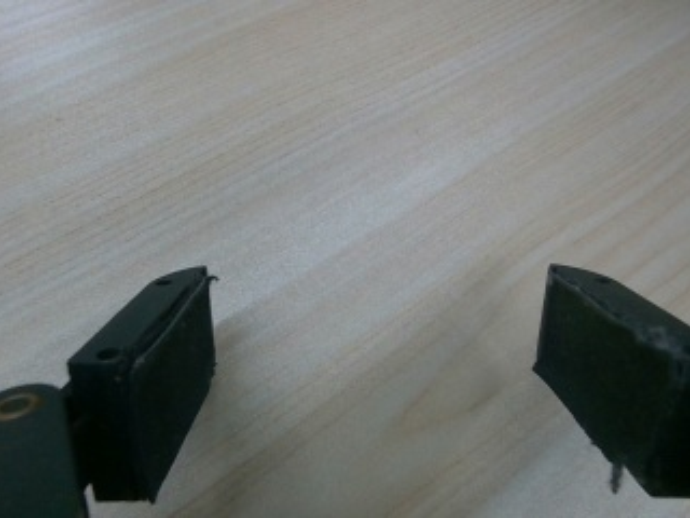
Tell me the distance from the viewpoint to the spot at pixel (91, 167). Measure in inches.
5.1 inches

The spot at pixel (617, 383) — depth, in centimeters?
7.3 centimeters

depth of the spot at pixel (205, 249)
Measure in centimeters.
12.4 centimeters

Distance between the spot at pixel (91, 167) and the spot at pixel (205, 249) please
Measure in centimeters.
4.1 centimeters

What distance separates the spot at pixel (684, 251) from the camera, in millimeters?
142 millimeters

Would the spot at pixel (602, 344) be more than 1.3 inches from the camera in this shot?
yes

